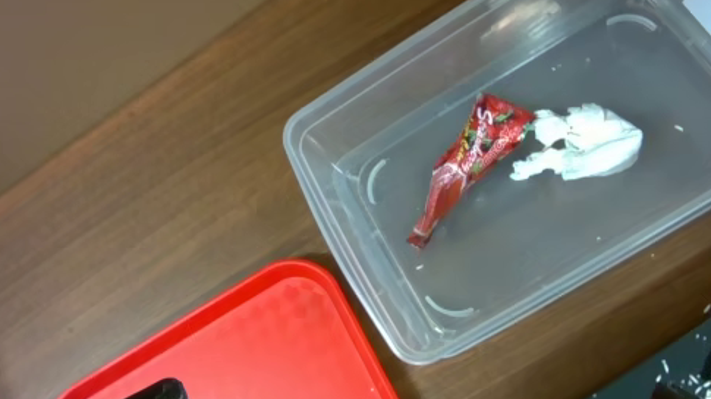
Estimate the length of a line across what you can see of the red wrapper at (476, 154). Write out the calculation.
Real size ≈ 13.3 cm
Endpoints: (418, 246), (510, 103)
Size in pixels = √((510 − 418)² + (246 − 103)²) = 170 px
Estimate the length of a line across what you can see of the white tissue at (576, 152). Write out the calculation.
Real size ≈ 5.2 cm
Endpoints: (576, 107), (576, 178)
Size in pixels = 178 − 107 = 71 px
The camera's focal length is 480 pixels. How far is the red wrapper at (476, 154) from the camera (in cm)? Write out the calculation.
Depth = focal length × real size / size in pixels = 480 × 13.3 / 170 = 37.6 cm
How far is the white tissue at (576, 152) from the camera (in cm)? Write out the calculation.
Depth = focal length × real size / size in pixels = 480 × 5.2 / 71 = 35.2 cm
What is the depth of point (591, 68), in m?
0.386
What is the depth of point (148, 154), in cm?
45.8
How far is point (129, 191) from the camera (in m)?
0.454
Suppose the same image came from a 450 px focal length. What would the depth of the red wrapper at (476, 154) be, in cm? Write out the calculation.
Depth = focal length × real size / size in pixels = 450 × 13.3 / 170 = 35.2 cm
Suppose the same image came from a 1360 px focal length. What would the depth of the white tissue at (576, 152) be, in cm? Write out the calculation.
Depth = focal length × real size / size in pixels = 1360 × 5.2 / 71 = 99.6 cm
